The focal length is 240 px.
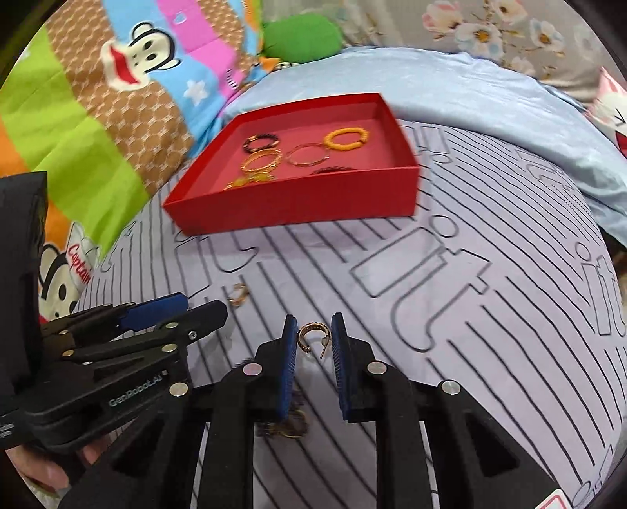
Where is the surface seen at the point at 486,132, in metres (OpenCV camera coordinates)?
(0.267, -0.203, 0.266)

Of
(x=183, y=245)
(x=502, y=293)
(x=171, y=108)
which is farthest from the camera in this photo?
(x=171, y=108)

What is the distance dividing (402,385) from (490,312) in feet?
0.378

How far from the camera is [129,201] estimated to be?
304mm

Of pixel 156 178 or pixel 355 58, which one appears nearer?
pixel 156 178

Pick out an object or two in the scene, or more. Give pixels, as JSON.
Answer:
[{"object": "gold hoop earring", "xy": [310, 337]}]

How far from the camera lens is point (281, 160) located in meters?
0.297

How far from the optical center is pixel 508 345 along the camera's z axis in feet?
0.385

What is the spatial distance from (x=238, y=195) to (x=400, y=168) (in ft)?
0.428

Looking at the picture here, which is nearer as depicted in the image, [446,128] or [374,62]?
[446,128]

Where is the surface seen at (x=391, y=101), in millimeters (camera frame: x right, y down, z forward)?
(124, -263, 314)

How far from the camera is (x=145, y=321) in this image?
0.142 metres

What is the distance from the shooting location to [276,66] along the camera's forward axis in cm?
66.5

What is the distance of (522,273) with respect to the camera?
0.142 meters

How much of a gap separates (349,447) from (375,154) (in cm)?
28.9

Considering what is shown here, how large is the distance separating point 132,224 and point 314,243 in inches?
12.05

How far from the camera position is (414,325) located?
0.474ft

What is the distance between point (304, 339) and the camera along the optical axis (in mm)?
152
